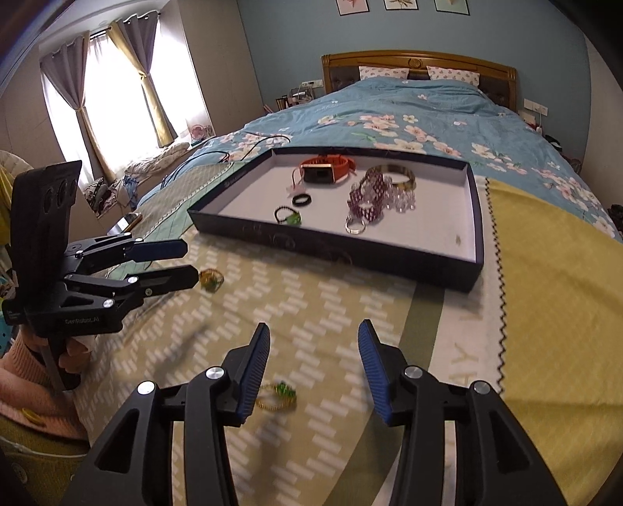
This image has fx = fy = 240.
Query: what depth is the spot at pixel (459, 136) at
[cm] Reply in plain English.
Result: The depth of the spot at pixel (459, 136) is 64.3 centimeters.
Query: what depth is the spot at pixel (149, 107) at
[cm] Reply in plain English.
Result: The depth of the spot at pixel (149, 107) is 157.3 centimeters.
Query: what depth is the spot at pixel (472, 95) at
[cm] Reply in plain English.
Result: The depth of the spot at pixel (472, 95) is 104.1 centimeters.
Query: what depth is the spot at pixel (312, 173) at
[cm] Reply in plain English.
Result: The depth of the spot at pixel (312, 173) is 28.3 centimeters.
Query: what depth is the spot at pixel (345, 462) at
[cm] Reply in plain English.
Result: The depth of the spot at pixel (345, 462) is 9.4 centimeters.
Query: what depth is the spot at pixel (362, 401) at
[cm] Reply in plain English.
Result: The depth of the spot at pixel (362, 401) is 11.8 centimeters.
